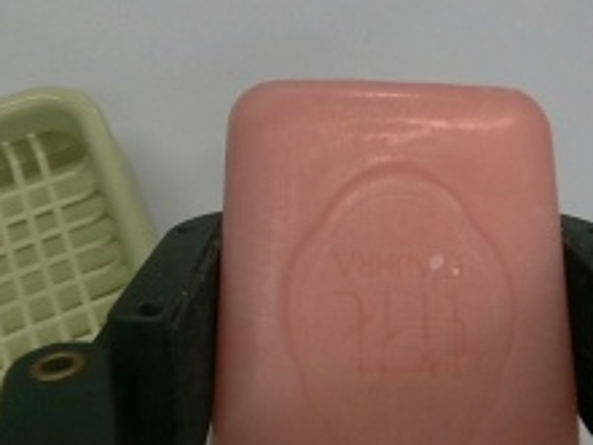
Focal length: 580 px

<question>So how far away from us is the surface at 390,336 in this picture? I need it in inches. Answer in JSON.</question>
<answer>{"result_in": 2.8}</answer>
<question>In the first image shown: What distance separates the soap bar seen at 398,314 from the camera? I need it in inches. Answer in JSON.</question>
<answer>{"result_in": 2.8}</answer>
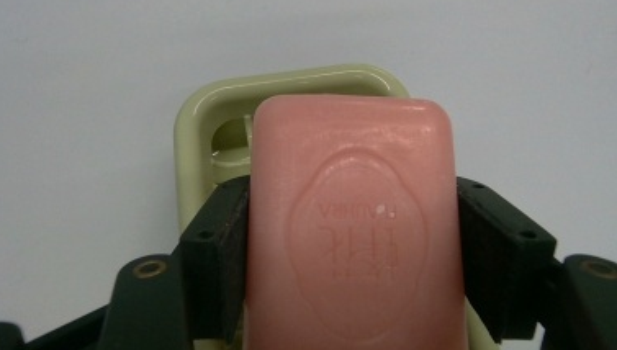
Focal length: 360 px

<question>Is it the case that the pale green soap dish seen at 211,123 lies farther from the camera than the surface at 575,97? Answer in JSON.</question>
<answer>{"result": false}</answer>
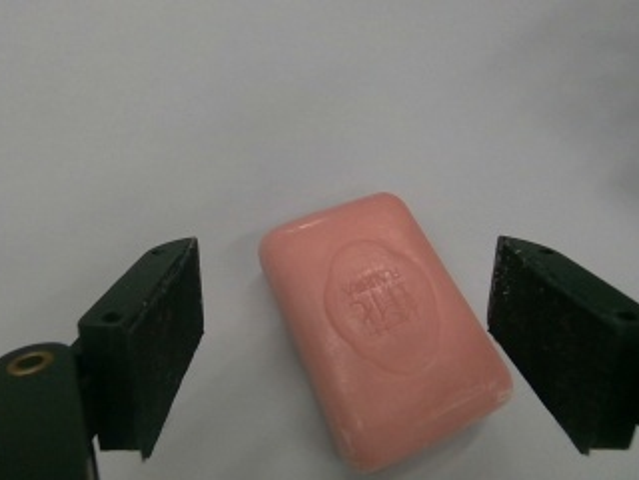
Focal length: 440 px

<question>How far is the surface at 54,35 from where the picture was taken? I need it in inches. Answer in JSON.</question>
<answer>{"result_in": 8.4}</answer>
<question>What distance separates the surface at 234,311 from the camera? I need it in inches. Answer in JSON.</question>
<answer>{"result_in": 6.0}</answer>
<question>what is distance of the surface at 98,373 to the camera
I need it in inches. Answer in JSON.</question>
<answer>{"result_in": 2.6}</answer>
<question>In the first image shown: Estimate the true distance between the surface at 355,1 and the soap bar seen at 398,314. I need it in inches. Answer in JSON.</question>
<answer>{"result_in": 8.7}</answer>
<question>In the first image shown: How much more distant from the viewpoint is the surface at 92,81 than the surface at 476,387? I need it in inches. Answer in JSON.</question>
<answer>{"result_in": 6.6}</answer>
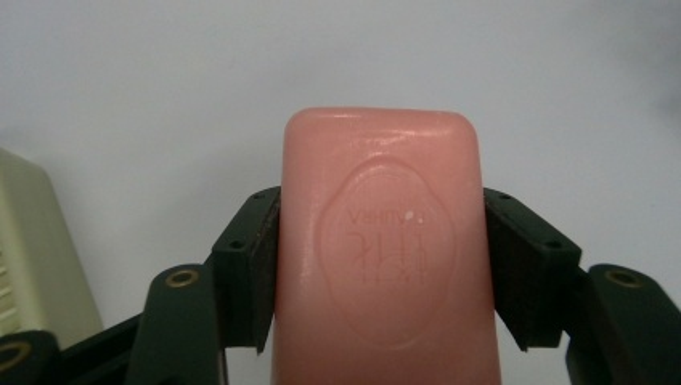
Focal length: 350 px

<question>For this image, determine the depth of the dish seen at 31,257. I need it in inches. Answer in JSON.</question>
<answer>{"result_in": 5.3}</answer>
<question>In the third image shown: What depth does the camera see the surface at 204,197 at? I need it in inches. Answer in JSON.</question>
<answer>{"result_in": 6.9}</answer>
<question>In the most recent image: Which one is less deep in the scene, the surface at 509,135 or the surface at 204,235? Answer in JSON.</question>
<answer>{"result": "surface at 204,235"}</answer>
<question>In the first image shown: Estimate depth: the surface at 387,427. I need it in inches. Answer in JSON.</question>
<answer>{"result_in": 2.7}</answer>
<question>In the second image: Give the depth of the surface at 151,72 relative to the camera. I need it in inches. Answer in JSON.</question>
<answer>{"result_in": 6.4}</answer>
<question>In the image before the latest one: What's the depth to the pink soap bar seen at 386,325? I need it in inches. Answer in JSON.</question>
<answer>{"result_in": 4.9}</answer>
